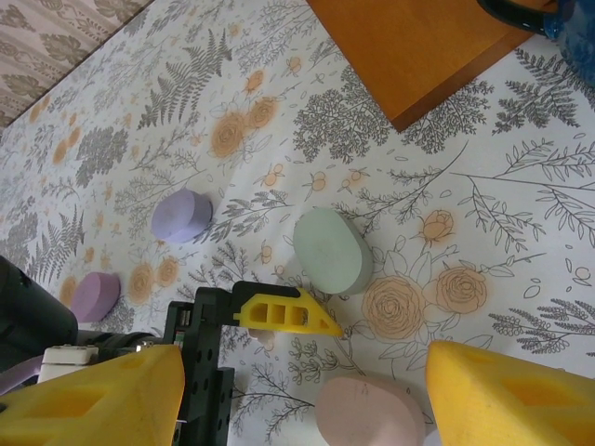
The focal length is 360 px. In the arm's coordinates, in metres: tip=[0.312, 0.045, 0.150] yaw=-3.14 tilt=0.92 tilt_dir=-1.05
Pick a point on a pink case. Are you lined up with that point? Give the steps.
Pink case: at (367, 409)
Spot straight below the gripper: (437, 350)
Gap right in the picture ≈ -0.033 m
Gap up in the picture ≈ -0.028 m
Picture right, in the arm's axes = (cos(yaw), sin(yaw)) = (cos(-3.14), sin(-3.14)) = (-1.000, -0.002)
Picture up, in the arm's axes = (-sin(yaw), cos(yaw)) = (0.002, -1.000)
Move = gap right × picture right + gap up × picture up = -0.033 × (-1.000, -0.002) + (-0.028) × (0.002, -1.000) = (0.033, 0.028) m
Target = tip + move = (0.312, 0.045) + (0.033, 0.028) = (0.345, 0.073) m
Distance to move = √(0.033² + 0.028²) = 0.043 m
Lined up (within 0.02 m)? 0.043 ≥ 0.02, so no
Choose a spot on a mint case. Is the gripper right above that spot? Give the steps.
Mint case: at (331, 249)
Spot straight below the gripper: (437, 350)
Gap right in the picture ≈ -0.049 m
Gap up in the picture ≈ 0.061 m
Picture right, in the arm's axes = (cos(yaw), sin(yaw)) = (cos(-3.14), sin(-3.14)) = (-1.000, -0.002)
Picture up, in the arm's axes = (-sin(yaw), cos(yaw)) = (0.002, -1.000)
Move = gap right × picture right + gap up × picture up = -0.049 × (-1.000, -0.002) + 0.061 × (0.002, -1.000) = (0.049, -0.061) m
Target = tip + move = (0.312, 0.045) + (0.049, -0.061) = (0.361, -0.016) m
Distance to move = √(0.049² + (-0.061)²) = 0.078 m
Lined up (within 0.02 m)? 0.078 ≥ 0.02, so no
